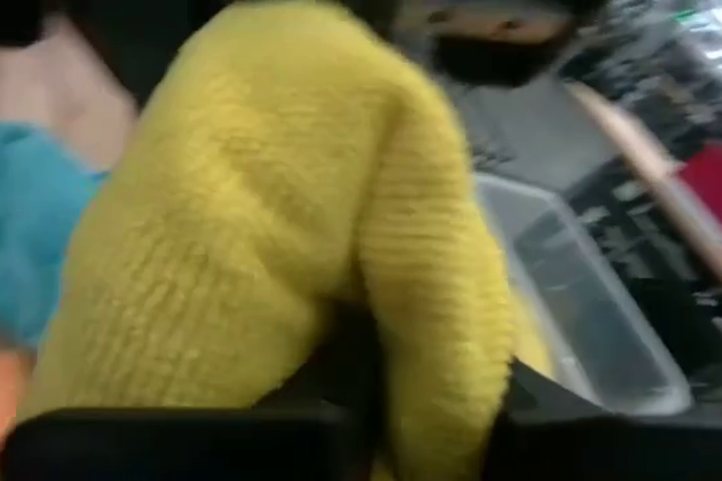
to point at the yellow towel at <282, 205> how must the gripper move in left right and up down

left by 23 mm and up by 37 mm

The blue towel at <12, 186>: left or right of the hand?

left

